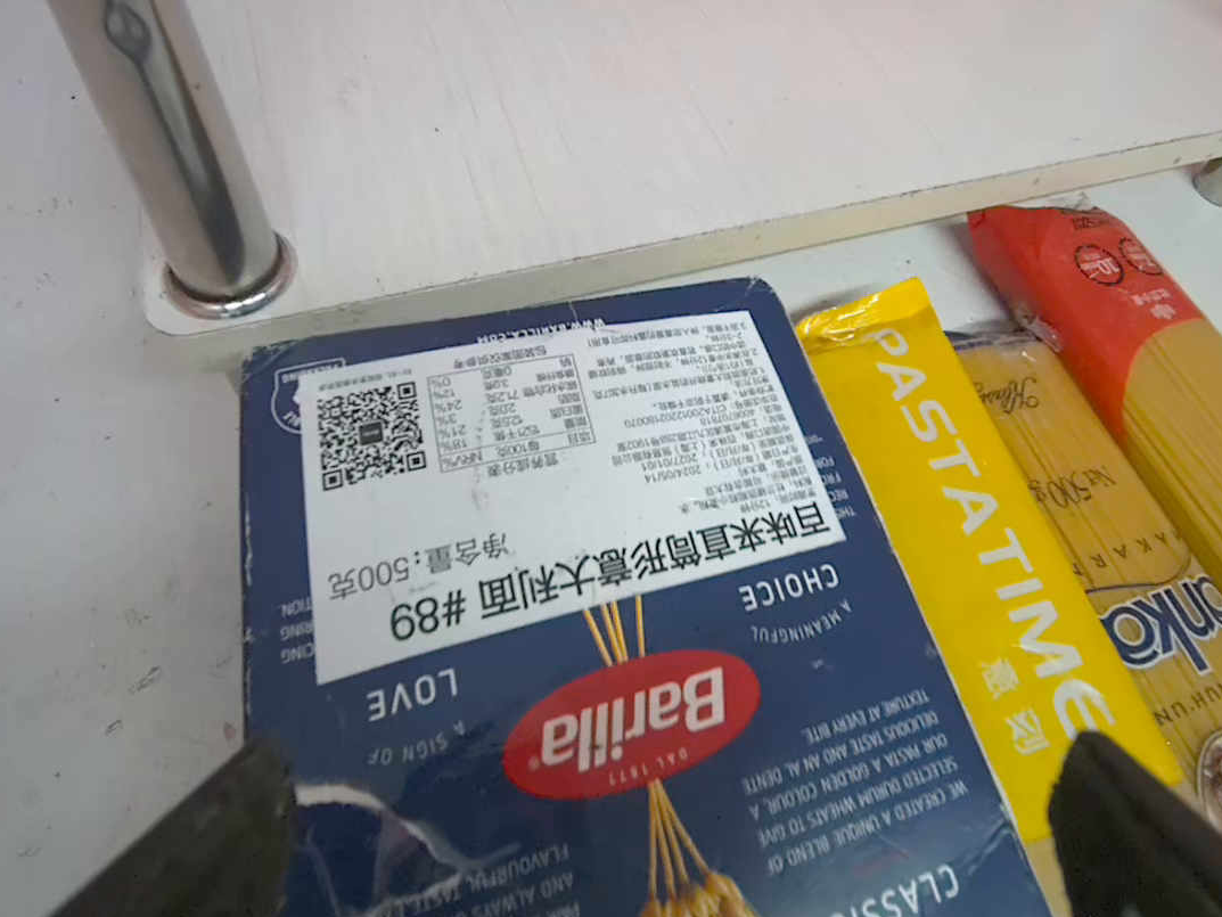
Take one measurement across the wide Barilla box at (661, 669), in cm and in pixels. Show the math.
Actual span ≈ 14.2 cm
Endpoints: (246, 681), (939, 661)
Apparent span = √((939 - 246)² + (681 - 661)²) = 693 px
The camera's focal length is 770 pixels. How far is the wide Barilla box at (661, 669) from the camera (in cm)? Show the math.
Distance from the camera = focal length × actual span / apparent span = 770 × 14.2 / 693 = 15.8 cm
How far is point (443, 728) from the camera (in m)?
0.144
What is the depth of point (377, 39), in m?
0.270
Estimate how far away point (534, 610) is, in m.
0.158
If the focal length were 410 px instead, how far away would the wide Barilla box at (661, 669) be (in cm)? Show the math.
Distance from the camera = focal length × actual span / apparent span = 410 × 14.2 / 693 = 8.4 cm
